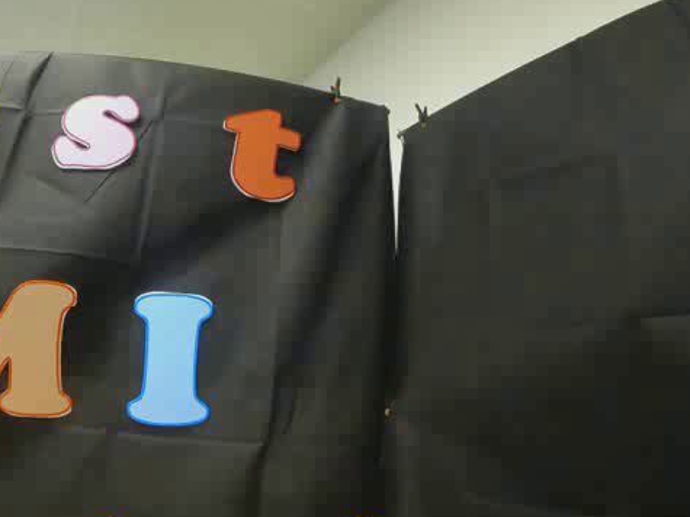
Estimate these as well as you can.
**I'd like the distance from the camera to point (313,53). (in millimeters) Just the number.**
2496

**What's the 3D distance point (23,151) to point (605,199) (millimeters)? Just the number.**
1215

**How far is point (23,151) from me, looking through this camera (millimeters)? Just the number.**
931

**Does point (109,410) fall at a range of less than 600 millimeters from the camera? Write 1 for yes and 0 for no.**
0

**Please give distance of point (69,224) from point (387,299). (in millimeters) Just the number.**
739

